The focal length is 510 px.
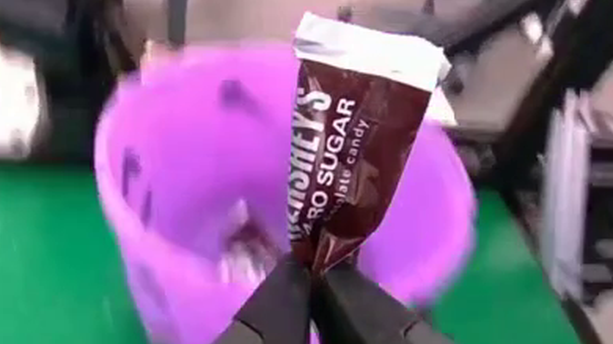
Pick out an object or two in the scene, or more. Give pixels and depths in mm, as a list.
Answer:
- dark chocolate candy (352, 148): 92 mm

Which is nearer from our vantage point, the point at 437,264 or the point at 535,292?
the point at 437,264

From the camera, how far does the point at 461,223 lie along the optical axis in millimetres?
235

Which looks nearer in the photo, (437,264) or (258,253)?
(437,264)

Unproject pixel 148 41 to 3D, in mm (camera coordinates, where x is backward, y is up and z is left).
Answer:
(-340, 88, 107)

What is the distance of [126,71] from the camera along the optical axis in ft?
1.07

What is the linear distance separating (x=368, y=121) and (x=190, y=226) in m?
0.27

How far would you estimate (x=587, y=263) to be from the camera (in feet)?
1.41

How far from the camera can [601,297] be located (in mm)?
408

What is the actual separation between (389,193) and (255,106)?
0.23m

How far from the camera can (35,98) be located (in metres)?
0.38

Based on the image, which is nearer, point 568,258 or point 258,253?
point 258,253

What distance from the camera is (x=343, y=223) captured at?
0.10 m

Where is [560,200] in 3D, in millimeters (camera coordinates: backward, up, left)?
(-416, -23, -200)

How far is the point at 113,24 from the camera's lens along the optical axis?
300mm

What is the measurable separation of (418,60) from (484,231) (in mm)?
368

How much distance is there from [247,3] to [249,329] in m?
2.14

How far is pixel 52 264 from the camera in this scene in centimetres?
31.4
